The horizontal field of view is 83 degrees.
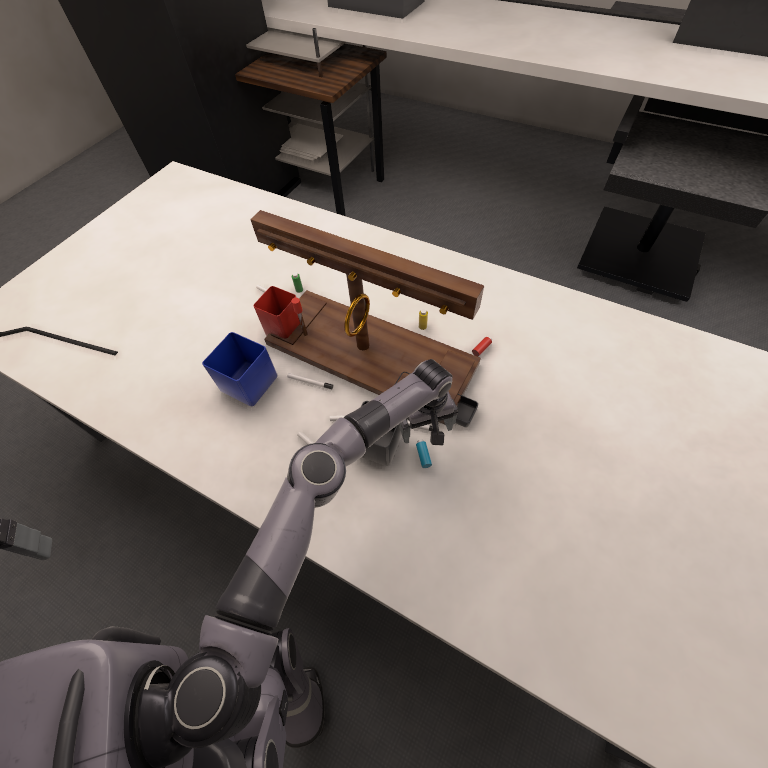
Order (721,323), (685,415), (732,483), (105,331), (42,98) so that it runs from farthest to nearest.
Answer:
(42,98) > (721,323) > (105,331) > (685,415) > (732,483)

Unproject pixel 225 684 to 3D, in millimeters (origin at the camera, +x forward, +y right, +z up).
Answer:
(498, -181, -343)

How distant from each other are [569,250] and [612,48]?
0.94 metres

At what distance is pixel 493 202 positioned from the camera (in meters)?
2.80

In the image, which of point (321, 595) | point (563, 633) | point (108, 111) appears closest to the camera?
point (563, 633)

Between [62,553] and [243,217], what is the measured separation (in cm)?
149.0

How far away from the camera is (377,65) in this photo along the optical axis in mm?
2400

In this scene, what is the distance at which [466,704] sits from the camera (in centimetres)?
140.7

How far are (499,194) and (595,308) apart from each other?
184.3 cm

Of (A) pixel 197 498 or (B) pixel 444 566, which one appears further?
(A) pixel 197 498

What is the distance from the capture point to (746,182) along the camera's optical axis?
184.7cm

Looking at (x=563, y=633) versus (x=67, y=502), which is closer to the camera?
(x=563, y=633)

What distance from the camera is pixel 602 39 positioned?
1.97 m

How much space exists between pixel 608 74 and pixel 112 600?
2835mm

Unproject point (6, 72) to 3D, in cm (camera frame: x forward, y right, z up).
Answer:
(278.1, -240.8, 198.7)

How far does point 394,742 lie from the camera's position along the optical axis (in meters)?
1.36

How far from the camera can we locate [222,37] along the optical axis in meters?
2.13

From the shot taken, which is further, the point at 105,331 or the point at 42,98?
the point at 42,98

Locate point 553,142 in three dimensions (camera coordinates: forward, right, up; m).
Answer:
(3.149, 1.224, 1.745)

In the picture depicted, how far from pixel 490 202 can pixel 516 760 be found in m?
2.76

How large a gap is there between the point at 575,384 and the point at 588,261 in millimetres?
1494

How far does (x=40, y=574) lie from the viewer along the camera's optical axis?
167.9 cm

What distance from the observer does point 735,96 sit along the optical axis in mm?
1651
